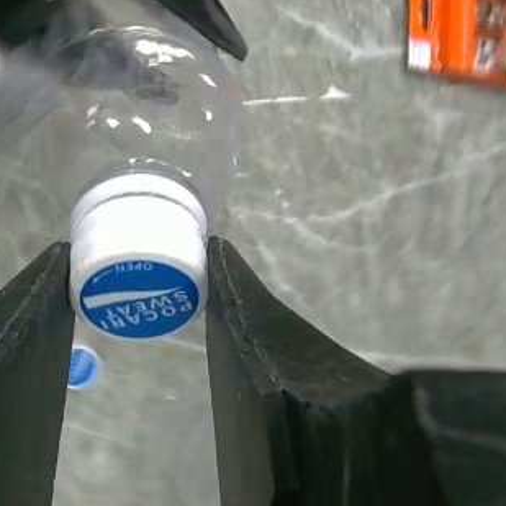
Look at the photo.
If pixel rows were numbered from the bottom of the photo upward, which of the bottle @ [143, 128] or the cap @ [140, 223] would sit on a lower-numbered row? the cap
If pixels are streamed from the bottom row upward, does the cap @ [140, 223] arrive before the bottle @ [143, 128]? yes
